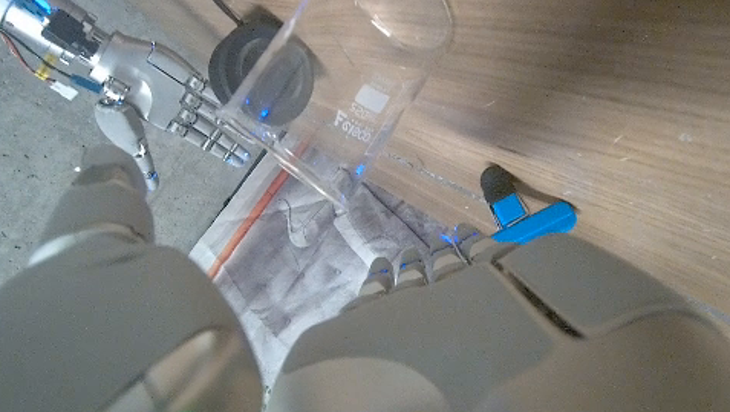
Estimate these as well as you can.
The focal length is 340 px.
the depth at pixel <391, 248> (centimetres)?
71.5 centimetres
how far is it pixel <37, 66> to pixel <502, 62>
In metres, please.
0.472 metres
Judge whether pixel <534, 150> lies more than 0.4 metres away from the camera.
no
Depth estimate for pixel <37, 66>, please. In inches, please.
15.1 inches
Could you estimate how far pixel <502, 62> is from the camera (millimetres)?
160 millimetres
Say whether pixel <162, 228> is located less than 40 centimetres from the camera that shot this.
no
